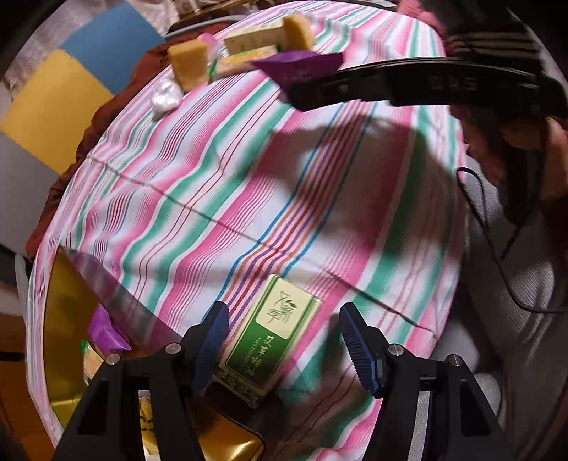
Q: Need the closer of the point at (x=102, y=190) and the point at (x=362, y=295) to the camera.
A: point at (x=362, y=295)
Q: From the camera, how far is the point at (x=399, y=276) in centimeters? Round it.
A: 13
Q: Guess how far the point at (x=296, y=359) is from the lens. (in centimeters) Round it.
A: 12
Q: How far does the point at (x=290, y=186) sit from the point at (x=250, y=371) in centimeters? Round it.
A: 14
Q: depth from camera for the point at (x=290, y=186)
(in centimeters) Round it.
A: 16
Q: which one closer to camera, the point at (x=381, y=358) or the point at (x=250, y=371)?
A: point at (x=381, y=358)
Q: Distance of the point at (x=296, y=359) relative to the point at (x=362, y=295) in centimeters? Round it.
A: 6
